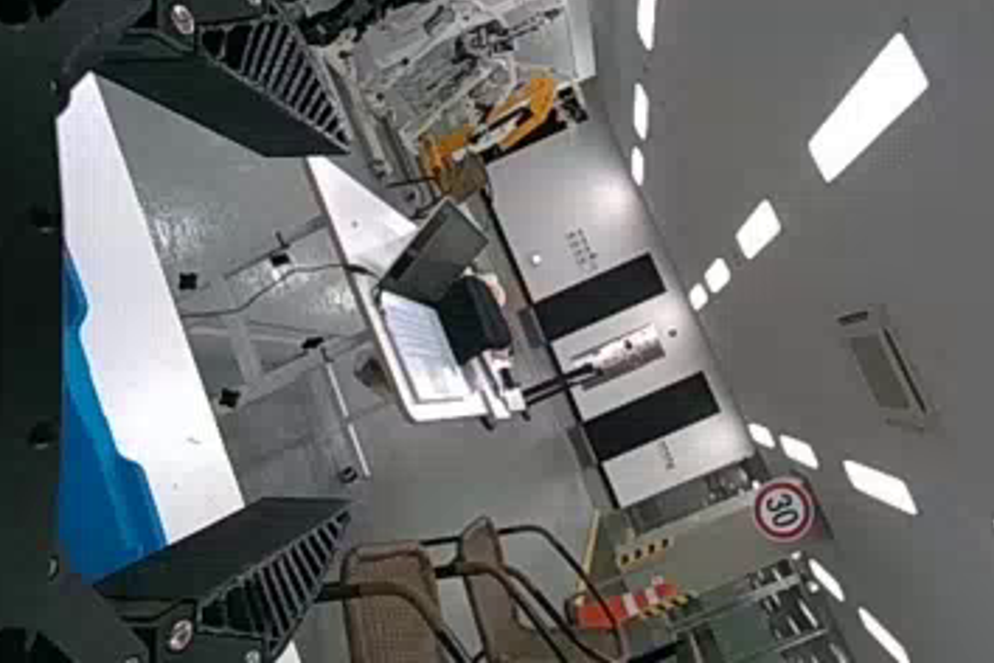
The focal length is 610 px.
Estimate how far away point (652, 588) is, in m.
4.707
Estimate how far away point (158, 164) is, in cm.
203.7
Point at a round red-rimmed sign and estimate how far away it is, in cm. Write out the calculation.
Location: (784, 509)
Edge pixels: (784, 478), (784, 540)
Span in the image = 540 − 478 = 62 px
True span ≈ 47.0 cm
Depth = focal length × true span ÷ span in the image = 610 × 47.0 ÷ 62 = 462.4 cm
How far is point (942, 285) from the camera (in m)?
3.118
